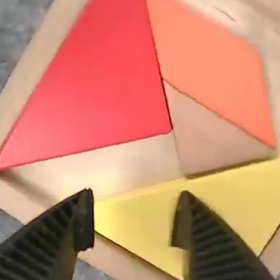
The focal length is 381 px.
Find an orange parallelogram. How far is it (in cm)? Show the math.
Pixel: (207, 67)
Endpoints: (188, 96), (229, 31)
Apparent size = √((229 − 188)² + (96 − 31)²) = 77 px
Real size ≈ 2.7 cm
Depth = focal length × real size ÷ apparent size = 381 × 2.7 ÷ 77 = 13.4 cm
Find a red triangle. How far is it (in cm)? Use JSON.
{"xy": [99, 84], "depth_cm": 14.1}
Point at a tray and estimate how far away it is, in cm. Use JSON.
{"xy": [46, 59], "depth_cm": 14.2}
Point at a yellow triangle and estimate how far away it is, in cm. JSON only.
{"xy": [224, 197], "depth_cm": 14.1}
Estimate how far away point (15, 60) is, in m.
0.148
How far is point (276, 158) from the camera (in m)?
0.144
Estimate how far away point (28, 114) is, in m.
0.144
